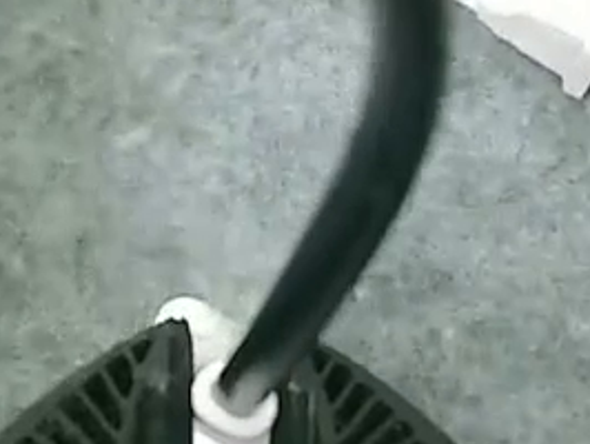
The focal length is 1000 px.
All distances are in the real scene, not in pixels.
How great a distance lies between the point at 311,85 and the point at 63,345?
0.060 meters

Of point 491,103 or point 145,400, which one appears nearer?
point 145,400

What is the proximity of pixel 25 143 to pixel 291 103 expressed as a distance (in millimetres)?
45

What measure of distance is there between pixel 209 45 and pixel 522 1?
0.174ft

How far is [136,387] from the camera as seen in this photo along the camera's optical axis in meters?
0.116

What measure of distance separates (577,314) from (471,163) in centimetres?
3.1

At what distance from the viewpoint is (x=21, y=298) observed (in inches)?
6.47

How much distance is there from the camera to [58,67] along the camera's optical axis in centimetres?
17.0

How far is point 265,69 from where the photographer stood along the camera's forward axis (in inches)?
6.77

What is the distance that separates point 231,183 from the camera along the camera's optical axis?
0.169 m

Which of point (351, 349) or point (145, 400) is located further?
point (351, 349)

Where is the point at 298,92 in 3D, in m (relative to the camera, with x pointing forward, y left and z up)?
(0.172, -0.001, 0.022)

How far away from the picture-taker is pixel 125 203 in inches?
6.58

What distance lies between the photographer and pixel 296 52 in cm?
17.3

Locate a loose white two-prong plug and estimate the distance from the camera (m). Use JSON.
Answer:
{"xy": [582, 38], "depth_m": 0.155}

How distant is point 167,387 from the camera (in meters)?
0.117

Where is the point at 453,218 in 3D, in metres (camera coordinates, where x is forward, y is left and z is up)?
(0.169, -0.027, 0.001)

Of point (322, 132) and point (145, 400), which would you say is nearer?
point (145, 400)
